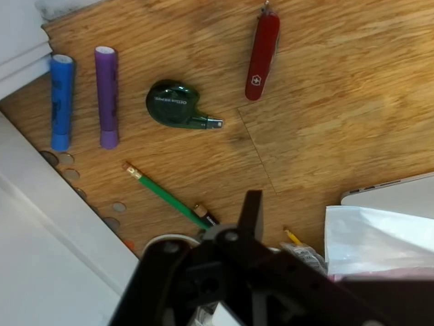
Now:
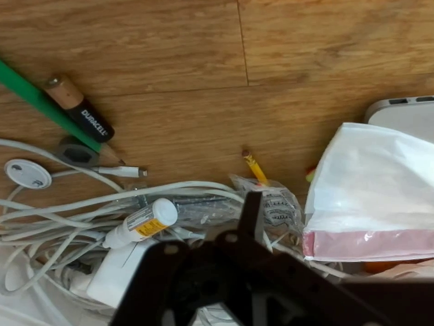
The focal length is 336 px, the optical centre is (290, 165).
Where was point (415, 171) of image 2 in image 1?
[380, 228]
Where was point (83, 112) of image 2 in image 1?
[207, 217]
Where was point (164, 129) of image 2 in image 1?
hidden
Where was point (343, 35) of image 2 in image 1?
[312, 167]
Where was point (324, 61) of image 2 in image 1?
[308, 179]
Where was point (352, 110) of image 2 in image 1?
[334, 199]
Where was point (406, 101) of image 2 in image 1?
[359, 190]
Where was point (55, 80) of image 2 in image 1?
[196, 205]
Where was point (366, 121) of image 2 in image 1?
[340, 203]
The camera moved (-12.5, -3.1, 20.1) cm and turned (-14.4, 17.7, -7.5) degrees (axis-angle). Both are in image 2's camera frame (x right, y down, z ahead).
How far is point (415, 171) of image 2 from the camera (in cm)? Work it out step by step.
Same point in image 1: (380, 228)
Lens distortion: small
Corrected for the turn = (380, 228) rotated by (14.4, -17.7, 7.5) degrees = (270, 146)
Disparity in x = 270 − 415 = -145 px
Pixels from centre = 270 − 290 = -20 px
Depth = (focal length × move right − pixels from centre × move ahead) ÷ disparity = (336 × (-12.5) − (-20) × 20.1) ÷ (-145) = (-4200 − (-402)) ÷ (-145) = -3798 ÷ (-145) = 26.2 cm
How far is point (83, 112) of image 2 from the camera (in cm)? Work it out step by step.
Same point in image 1: (207, 217)
Lens distortion: small
Corrected for the turn = (207, 217) rotated by (14.4, -17.7, 7.5) degrees = (82, 112)
Disparity in x = 82 − 83 = -1 px, too small to triangulate
Depth by eye ≈ 20.6 cm
